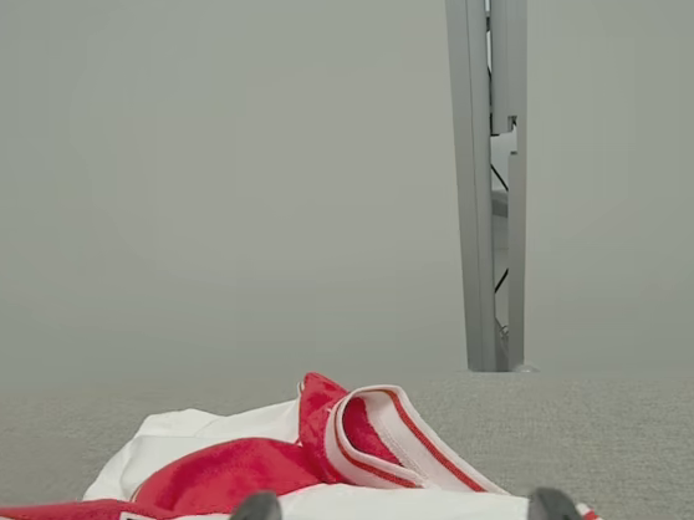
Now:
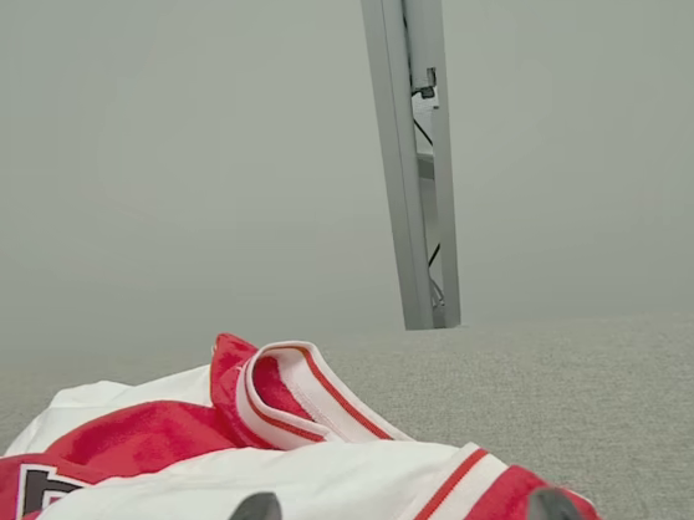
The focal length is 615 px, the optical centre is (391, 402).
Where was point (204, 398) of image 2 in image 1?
[292, 436]
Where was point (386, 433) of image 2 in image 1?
[478, 484]
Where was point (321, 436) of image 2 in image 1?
[412, 481]
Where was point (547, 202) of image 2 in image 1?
[619, 247]
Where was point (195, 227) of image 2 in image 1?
[270, 256]
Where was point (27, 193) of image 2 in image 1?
[114, 216]
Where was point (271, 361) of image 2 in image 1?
[359, 403]
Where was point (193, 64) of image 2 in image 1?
[280, 102]
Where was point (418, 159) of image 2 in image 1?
[492, 198]
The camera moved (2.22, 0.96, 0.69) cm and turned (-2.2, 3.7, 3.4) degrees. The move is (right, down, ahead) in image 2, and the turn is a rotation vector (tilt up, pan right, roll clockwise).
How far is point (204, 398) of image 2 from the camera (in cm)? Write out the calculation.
Match in image 1: (292, 436)
Lens distortion: small
With the camera's turn undone = (292, 436) rotated by (2.2, -3.7, -3.4) degrees = (253, 420)
Disparity in x = 253 - 204 = 49 px
Pixels from centre = 253 - 391 = -138 px
Depth = (focal length * move right - pixels from centre * move ahead) / disparity = (615 * 2.22 - (-138) * 0.69) / 49 = (1365.3 - (-95.22)) / 49 = 1460.52 / 49 = 29.8 cm
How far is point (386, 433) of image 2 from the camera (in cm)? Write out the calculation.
Match in image 1: (478, 484)
Lens distortion: small
With the camera's turn undone = (478, 484) rotated by (2.2, -3.7, -3.4) degrees = (441, 456)
Disparity in x = 441 - 386 = 55 px
Pixels from centre = 441 - 391 = 50 px
Depth = (focal length * move right - pixels from centre * move ahead) / disparity = (615 * 2.22 - 50 * 0.69) / 55 = (1365.3 - 34.5) / 55 = 1330.8 / 55 = 24.2 cm
